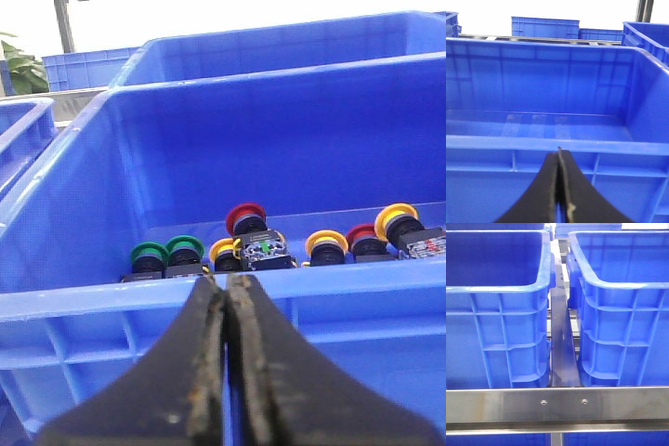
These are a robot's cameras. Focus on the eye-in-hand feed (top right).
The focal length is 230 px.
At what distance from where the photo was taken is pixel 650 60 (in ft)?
1.170

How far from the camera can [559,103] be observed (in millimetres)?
455

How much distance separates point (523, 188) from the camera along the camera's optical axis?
19.2 centimetres

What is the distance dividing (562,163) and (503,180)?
106 mm

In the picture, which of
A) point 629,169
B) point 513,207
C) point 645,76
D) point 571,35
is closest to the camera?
point 513,207

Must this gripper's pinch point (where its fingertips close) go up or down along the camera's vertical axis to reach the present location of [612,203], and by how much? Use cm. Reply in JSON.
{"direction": "down", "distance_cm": 5.1}

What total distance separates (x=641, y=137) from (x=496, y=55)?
0.288 meters

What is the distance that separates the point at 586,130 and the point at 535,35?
0.709 metres

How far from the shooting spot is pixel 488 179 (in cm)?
18.7

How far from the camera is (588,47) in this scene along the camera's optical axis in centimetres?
40.5

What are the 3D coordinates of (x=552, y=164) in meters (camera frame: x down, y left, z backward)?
(0.023, 0.002, -0.098)

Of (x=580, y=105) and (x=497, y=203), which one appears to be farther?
(x=580, y=105)

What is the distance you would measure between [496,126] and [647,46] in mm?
342

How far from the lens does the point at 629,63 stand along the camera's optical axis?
1.375ft

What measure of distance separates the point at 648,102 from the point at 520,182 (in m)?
0.253

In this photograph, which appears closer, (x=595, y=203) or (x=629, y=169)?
(x=595, y=203)

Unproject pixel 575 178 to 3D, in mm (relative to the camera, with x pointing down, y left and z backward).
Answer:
(25, -7, -86)

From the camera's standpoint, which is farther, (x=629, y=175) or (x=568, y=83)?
(x=568, y=83)

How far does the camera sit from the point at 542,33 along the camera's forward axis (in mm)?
1006

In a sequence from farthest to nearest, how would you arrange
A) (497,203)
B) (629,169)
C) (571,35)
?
(571,35), (497,203), (629,169)

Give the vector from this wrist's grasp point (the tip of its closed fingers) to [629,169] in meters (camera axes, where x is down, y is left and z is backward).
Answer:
(0.017, -0.056, -0.064)

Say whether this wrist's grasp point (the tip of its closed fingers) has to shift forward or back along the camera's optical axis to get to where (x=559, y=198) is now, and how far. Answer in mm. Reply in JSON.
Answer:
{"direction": "back", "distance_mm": 20}

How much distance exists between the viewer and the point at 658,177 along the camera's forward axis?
0.183 metres

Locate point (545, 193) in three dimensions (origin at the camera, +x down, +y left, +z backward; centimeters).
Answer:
(2.8, 0.4, -7.8)

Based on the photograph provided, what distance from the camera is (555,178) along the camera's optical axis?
0.088 m

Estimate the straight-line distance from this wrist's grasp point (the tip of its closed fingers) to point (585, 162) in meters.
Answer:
0.065

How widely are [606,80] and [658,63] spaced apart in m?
0.112
